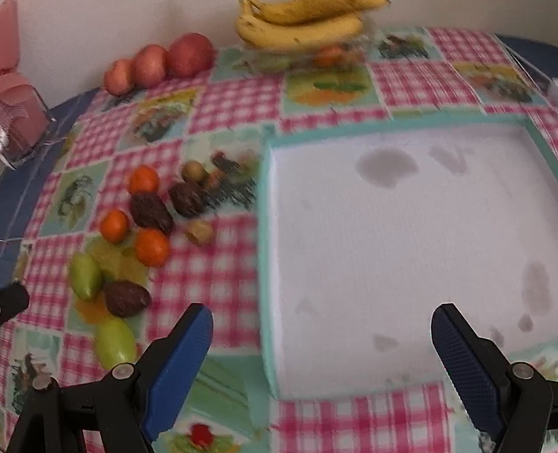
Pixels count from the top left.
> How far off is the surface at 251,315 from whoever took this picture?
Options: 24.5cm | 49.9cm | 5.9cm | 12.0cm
24.5cm
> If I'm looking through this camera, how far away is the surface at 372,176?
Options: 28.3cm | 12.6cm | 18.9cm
28.3cm
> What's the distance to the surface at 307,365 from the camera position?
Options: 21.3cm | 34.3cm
21.3cm
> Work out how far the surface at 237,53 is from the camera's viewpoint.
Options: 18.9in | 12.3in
18.9in
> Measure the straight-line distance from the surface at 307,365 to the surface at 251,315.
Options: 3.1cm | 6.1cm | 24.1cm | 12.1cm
6.1cm
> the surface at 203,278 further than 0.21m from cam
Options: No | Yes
Yes
